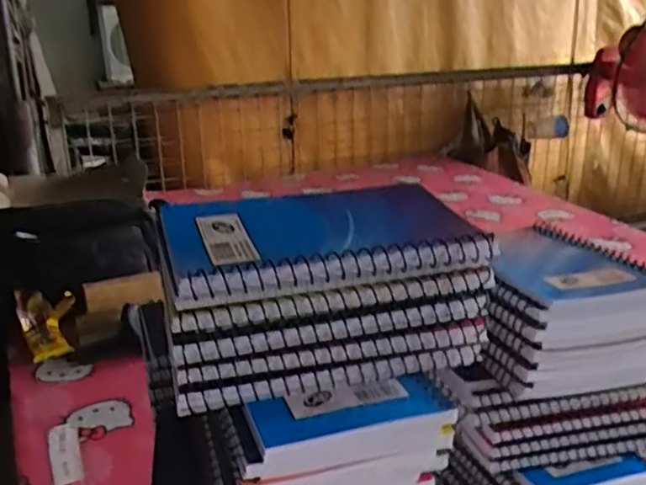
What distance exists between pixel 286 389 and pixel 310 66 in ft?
5.577

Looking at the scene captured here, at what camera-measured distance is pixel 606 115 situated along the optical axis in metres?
2.273

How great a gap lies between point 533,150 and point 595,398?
190.8 cm

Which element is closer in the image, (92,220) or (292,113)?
(92,220)

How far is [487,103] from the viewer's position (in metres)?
2.080

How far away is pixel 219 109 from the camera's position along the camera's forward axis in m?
1.703

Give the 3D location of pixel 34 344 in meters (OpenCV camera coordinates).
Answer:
(-0.420, 0.149, 0.967)

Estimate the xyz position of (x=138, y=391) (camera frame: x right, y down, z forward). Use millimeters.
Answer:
(-235, 189, 848)

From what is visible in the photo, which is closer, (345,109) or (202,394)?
(202,394)

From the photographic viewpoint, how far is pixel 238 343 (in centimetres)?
25.2

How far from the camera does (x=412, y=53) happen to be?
205.7cm

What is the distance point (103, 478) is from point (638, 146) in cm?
220.1

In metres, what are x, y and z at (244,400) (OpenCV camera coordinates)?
(-0.031, 0.063, 0.266)

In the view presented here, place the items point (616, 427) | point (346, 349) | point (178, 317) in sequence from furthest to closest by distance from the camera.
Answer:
point (616, 427), point (346, 349), point (178, 317)

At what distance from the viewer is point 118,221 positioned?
38.09 inches

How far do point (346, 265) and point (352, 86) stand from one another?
169.7cm

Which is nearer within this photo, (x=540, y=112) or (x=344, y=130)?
(x=344, y=130)

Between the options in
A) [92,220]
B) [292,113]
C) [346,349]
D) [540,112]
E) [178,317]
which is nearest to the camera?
[178,317]

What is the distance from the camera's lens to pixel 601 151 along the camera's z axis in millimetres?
2331

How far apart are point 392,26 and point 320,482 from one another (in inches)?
73.02

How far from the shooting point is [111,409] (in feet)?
2.705

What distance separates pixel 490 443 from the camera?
378mm

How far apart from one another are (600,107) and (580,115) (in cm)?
7.0
